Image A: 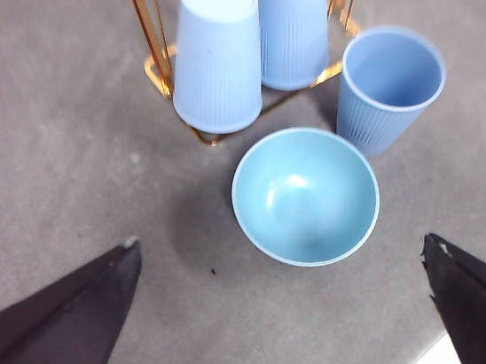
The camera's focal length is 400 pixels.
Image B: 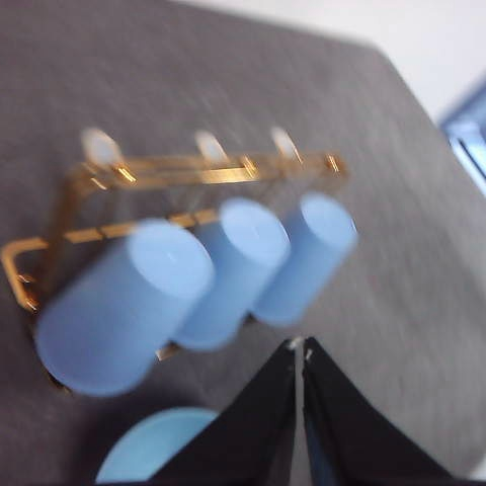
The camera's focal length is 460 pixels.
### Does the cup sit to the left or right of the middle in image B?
left

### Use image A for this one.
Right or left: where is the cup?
right

